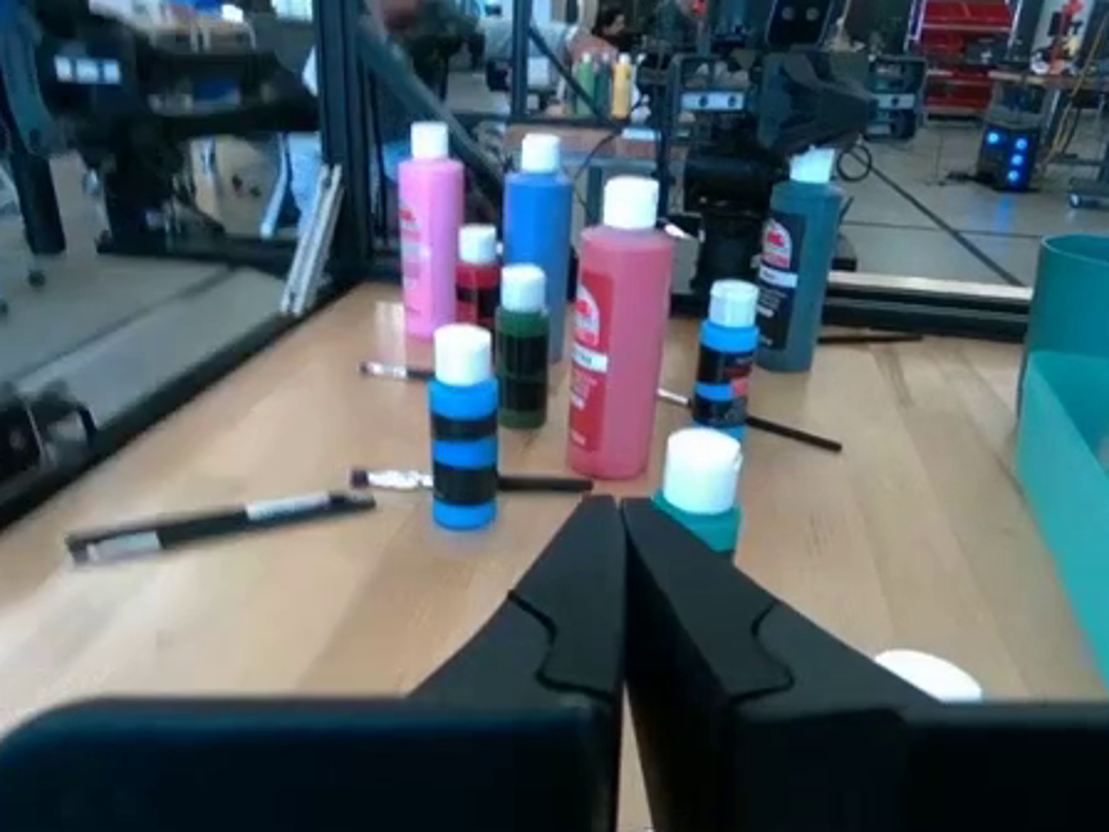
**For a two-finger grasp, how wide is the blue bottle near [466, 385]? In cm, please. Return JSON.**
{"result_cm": 3.1}

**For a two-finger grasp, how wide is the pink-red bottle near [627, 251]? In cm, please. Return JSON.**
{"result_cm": 4.7}

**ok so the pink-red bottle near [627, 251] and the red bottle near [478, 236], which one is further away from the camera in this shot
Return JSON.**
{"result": "red bottle"}

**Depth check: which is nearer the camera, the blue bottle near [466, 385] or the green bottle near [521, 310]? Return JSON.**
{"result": "blue bottle"}

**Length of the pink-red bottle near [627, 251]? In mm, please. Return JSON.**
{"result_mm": 166}

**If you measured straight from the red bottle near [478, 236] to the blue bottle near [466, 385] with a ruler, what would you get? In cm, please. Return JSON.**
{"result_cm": 21.9}

